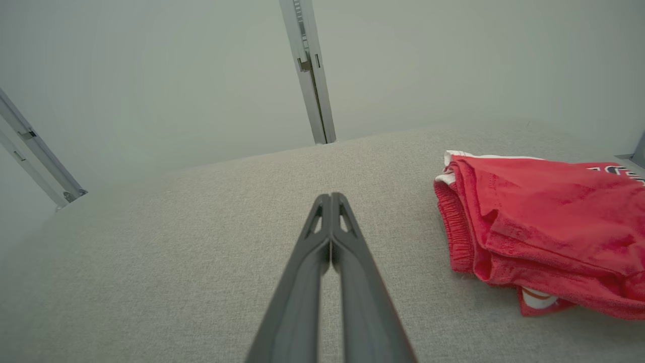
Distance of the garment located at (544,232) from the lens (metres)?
~0.158 metres
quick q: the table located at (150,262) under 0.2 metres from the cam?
no
